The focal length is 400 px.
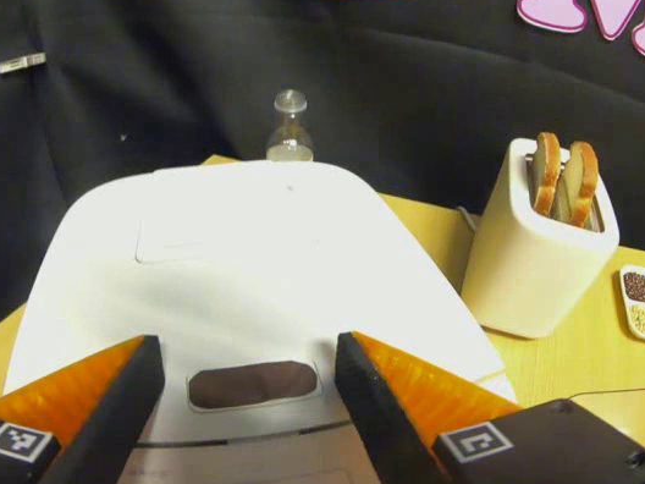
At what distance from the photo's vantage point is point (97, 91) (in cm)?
64.8

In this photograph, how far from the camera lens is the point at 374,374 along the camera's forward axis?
0.439ft

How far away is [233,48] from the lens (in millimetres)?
541

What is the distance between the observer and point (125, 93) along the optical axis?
0.648 m

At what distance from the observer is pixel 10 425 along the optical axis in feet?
0.221

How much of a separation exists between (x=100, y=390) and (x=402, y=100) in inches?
22.74

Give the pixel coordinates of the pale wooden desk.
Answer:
(560, 367)

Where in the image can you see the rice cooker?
(242, 269)

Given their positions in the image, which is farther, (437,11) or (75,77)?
(75,77)

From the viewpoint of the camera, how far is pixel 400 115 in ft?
1.892

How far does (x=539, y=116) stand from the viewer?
21.11 inches

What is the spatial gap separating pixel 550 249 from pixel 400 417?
0.858 ft

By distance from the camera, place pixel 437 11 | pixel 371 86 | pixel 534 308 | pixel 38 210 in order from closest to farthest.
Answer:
1. pixel 534 308
2. pixel 437 11
3. pixel 371 86
4. pixel 38 210

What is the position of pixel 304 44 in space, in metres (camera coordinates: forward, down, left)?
(0.524, -0.336, 0.016)

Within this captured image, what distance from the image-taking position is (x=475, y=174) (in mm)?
619

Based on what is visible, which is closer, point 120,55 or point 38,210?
point 120,55

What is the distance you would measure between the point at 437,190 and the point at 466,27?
0.307 m

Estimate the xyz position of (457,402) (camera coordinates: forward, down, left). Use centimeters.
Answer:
(11.1, 5.9, -4.5)

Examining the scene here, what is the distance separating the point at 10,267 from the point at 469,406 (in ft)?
3.209
